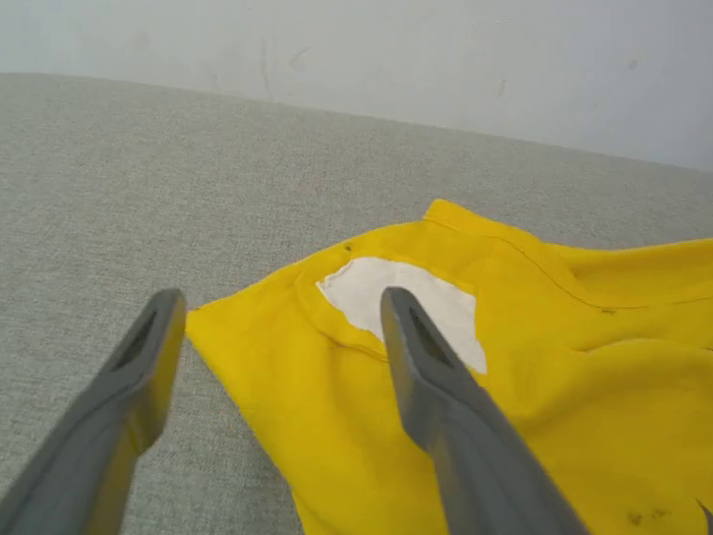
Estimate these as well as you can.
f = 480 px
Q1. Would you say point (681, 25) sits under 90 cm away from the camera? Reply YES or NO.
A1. YES

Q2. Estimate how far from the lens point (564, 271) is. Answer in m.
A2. Close to 0.247 m.

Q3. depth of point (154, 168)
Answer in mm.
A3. Somewhere near 281 mm.

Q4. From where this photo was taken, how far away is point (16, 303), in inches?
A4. The camera is 7.5 in from point (16, 303).

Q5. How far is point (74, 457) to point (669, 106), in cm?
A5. 67.4 cm

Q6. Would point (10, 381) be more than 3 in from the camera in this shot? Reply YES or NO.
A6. YES

